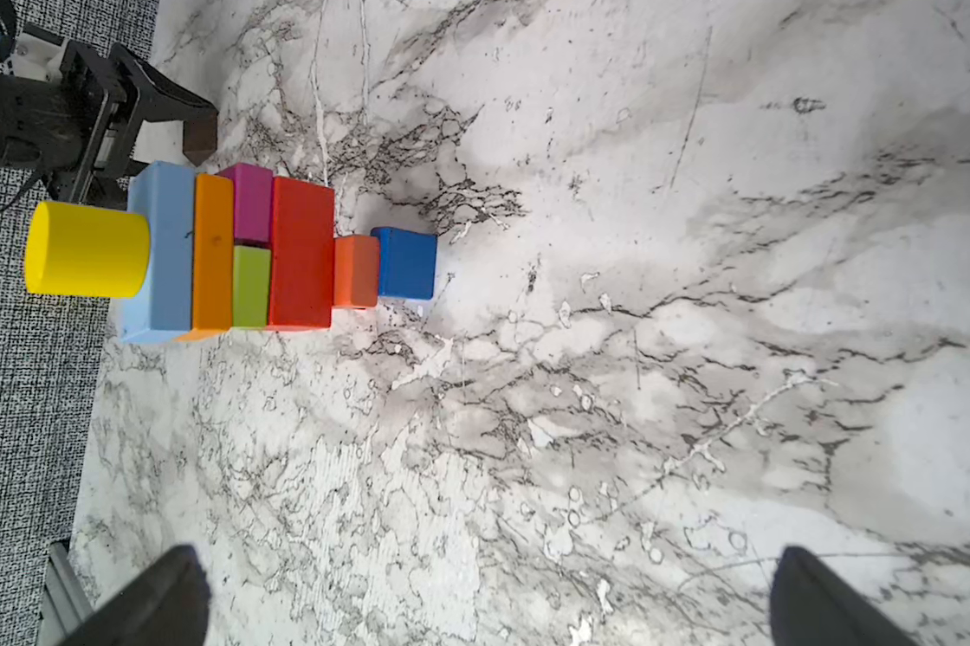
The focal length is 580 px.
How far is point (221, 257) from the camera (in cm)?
22.6
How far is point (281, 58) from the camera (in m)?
0.418
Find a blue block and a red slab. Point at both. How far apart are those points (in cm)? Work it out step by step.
Blue block: pixel (164, 190), depth ≈ 21.7 cm
Red slab: pixel (303, 203), depth ≈ 25.5 cm
Gap in the image plane ≈ 4.0 cm
Depth gap = 25.5 − 21.7 = 3.8 cm
Straight-line distance = √(gap in the image plane² + depth gap²) = √(4.0² + 3.8²) = 5.5 cm
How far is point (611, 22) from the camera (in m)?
0.232
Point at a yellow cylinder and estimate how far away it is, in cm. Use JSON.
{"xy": [90, 247], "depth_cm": 19.7}
